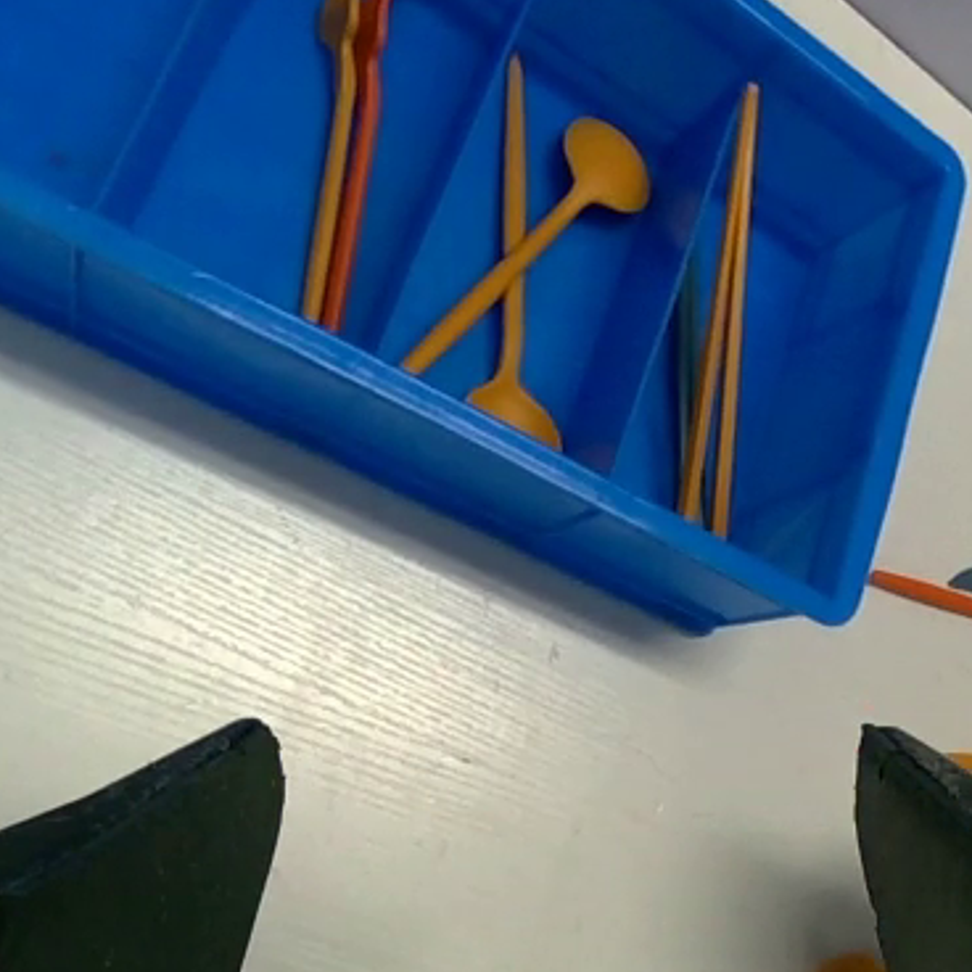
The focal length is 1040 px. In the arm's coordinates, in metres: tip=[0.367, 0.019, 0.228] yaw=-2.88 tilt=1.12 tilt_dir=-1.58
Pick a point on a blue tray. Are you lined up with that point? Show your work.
Blue tray: at (88, 151)
Spot straight below the gripper: (262, 777)
Error right in the picture ≈ -0.068 m
Error up in the picture ≈ 0.194 m
Picture right, in the arm's axes = (cos(yaw), sin(yaw)) = (cos(-2.88), sin(-2.88)) = (-0.966, -0.259)
Picture up, in the arm's axes = (-sin(yaw), cos(yaw)) = (0.259, -0.966)
Move = error right × picture right + error up × picture up = -0.068 × (-0.966, -0.259) + 0.194 × (0.259, -0.966) = (0.116, -0.170) m
Target = tip + move = (0.367, 0.019) + (0.116, -0.170) = (0.483, -0.151) m
Distance to move = √(0.116² + (-0.170)²) = 0.206 m
Lined up (within 0.02 m)? 0.206 ≥ 0.02, so no
